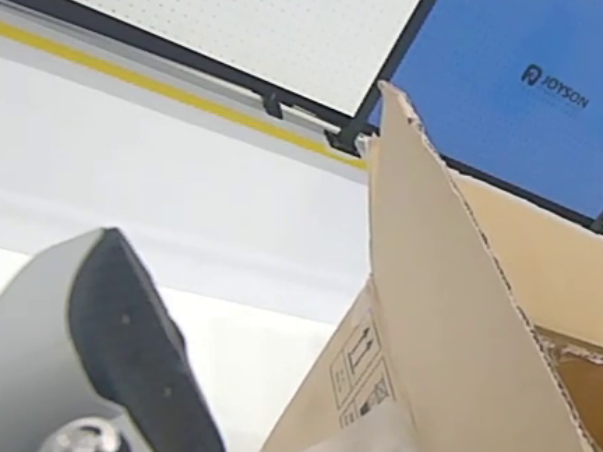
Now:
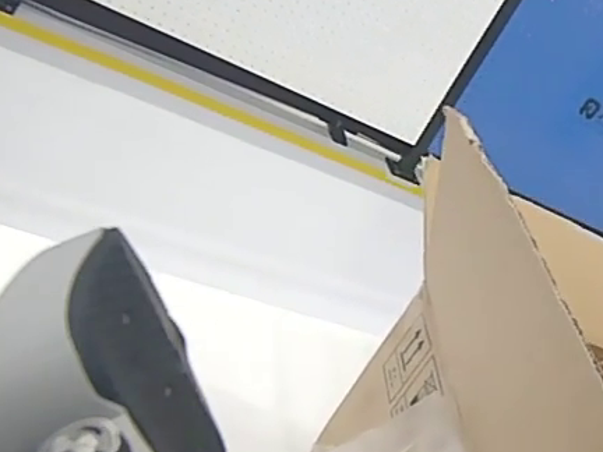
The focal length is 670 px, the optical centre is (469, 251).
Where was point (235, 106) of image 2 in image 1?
[163, 81]
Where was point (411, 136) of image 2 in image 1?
[349, 107]
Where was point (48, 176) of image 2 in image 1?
out of view
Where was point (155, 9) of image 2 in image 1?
out of view
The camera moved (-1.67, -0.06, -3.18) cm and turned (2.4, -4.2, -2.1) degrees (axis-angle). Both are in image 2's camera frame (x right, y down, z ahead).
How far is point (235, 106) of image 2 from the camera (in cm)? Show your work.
Match in image 1: (163, 81)
Lens distortion: too large to triangulate
Depth ≈ 232.4 cm
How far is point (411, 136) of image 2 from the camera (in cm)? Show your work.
Match in image 1: (349, 107)
Lens distortion: small
Without the rotation = (349, 107) rotated by (-2.4, 4.2, 2.1) degrees = (405, 134)
Shift in x = 405 - 411 = -6 px, too small to triangulate
Depth ≈ 264.9 cm
